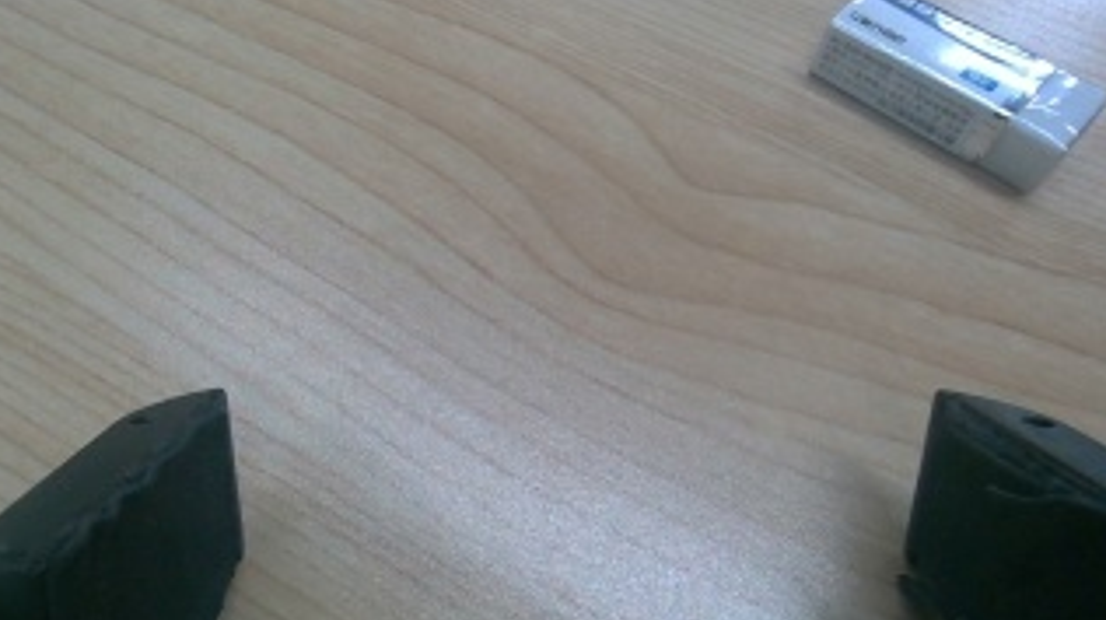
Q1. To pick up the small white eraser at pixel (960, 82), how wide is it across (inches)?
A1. 0.8 in

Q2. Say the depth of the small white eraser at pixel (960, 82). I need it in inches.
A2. 4.9 in

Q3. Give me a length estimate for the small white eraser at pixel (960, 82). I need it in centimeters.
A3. 4.3 cm

